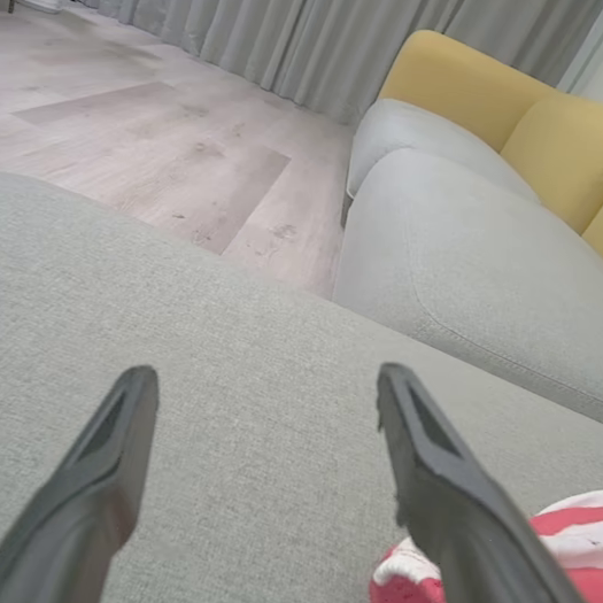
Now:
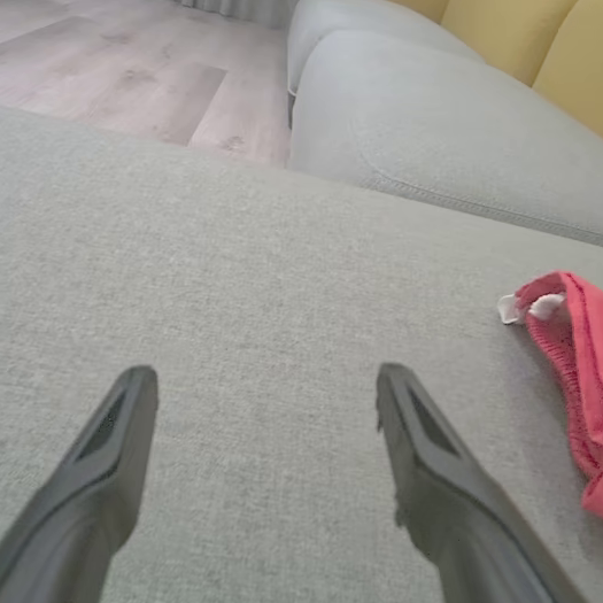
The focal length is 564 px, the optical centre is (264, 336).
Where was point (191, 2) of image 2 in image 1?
[269, 86]
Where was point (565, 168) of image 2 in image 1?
out of view
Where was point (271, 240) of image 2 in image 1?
[330, 410]
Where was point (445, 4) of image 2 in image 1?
[508, 134]
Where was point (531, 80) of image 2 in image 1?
[582, 228]
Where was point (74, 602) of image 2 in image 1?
on the gripper
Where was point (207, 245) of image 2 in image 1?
[269, 408]
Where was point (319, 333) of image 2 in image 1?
[368, 535]
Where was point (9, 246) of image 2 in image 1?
[84, 384]
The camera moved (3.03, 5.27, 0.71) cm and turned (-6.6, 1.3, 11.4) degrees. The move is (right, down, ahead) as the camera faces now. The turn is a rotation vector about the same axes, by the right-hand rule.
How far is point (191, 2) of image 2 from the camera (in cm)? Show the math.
Match in image 1: (269, 86)
Lens distortion: small
Without the rotation = (269, 86) rotated by (6.6, -1.3, -11.4) degrees = (197, 9)
Shift in y = 9 - 2 = 7 px, too small to triangulate
Depth ~ 330.9 cm
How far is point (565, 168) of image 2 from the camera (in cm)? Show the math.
Match in image 1: out of view, so can't triangulate
Depth ~ 72.0 cm
